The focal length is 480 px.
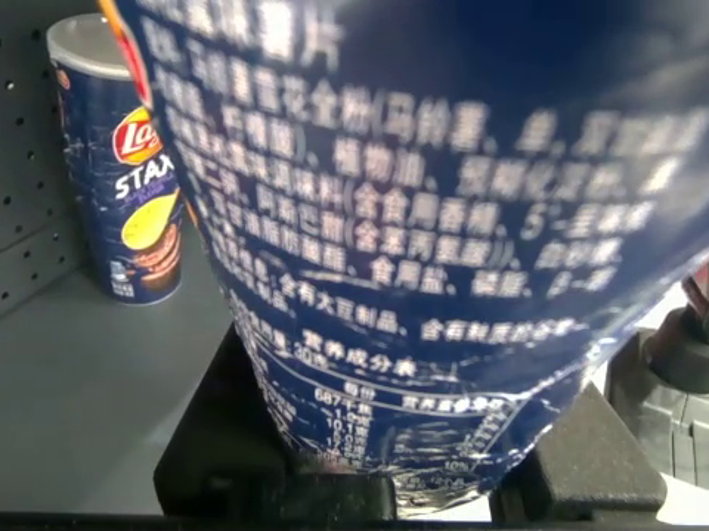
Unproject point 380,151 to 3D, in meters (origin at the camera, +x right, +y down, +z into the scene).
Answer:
(0.002, -0.008, 0.032)

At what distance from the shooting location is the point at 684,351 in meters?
0.426

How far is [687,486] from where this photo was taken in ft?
1.233

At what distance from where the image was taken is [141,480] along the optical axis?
0.911ft

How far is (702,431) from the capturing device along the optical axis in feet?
1.359

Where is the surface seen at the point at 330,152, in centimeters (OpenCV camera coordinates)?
(-0.2, -0.8, 3.3)

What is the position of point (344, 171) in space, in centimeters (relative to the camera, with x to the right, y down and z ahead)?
(-0.1, -0.6, 3.4)

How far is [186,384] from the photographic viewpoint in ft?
1.086

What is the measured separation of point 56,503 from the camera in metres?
0.257

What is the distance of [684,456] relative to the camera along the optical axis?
394 mm

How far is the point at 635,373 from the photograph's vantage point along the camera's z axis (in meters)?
0.451

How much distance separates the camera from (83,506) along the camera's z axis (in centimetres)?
26.1
